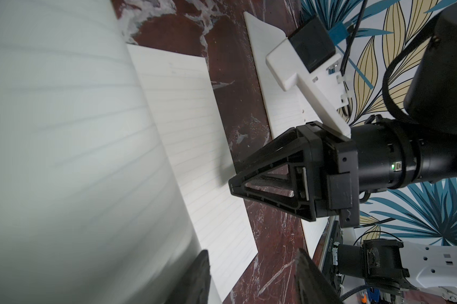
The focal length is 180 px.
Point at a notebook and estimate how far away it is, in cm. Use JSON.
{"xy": [172, 74], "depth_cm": 15.5}
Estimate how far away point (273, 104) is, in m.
0.296
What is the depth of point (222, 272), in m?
0.172
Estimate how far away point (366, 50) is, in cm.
53.8
